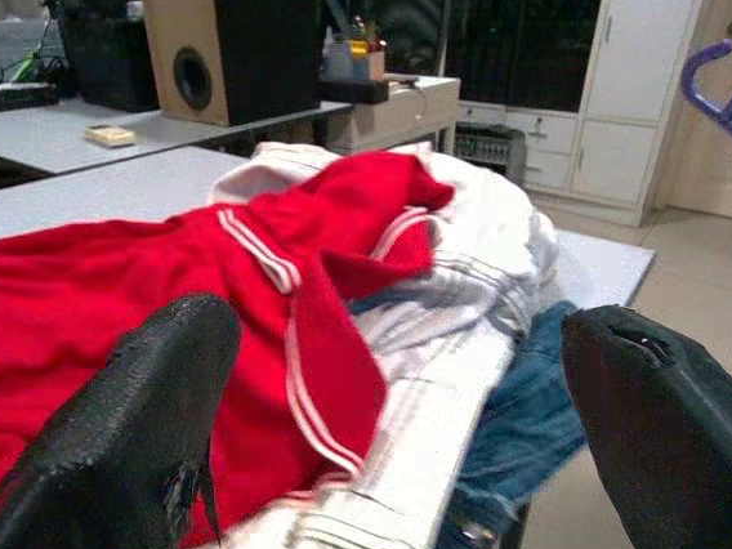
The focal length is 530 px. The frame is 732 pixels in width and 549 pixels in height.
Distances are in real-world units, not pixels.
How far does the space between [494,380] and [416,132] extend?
1.239 meters

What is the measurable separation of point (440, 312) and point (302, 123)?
2.826 feet

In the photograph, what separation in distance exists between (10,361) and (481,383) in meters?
0.227

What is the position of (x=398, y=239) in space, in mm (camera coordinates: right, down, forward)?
(19, -21, 318)

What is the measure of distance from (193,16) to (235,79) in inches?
4.88

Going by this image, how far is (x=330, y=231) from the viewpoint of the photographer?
1.065ft

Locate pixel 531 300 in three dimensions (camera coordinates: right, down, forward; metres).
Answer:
(0.107, 0.018, 0.344)

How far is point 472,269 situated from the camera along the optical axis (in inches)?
12.36

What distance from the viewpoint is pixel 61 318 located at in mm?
268

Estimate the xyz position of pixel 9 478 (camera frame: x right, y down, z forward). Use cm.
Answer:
(-3.8, 2.2, 5.4)

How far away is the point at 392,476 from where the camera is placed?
212mm

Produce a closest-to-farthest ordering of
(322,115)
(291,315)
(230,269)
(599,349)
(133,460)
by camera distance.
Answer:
(133,460) → (599,349) → (291,315) → (230,269) → (322,115)

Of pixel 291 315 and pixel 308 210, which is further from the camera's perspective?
pixel 308 210

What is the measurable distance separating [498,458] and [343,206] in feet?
0.581

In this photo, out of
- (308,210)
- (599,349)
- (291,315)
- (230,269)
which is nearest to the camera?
(599,349)

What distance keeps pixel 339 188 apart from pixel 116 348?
0.285 m

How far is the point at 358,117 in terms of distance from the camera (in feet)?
4.036

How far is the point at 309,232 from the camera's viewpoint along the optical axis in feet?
1.081

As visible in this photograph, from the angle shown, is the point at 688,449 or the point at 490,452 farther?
the point at 490,452

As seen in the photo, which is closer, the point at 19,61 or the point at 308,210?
the point at 308,210

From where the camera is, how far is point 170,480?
6.9 cm

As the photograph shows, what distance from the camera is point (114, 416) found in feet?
0.195

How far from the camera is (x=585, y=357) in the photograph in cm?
9.2
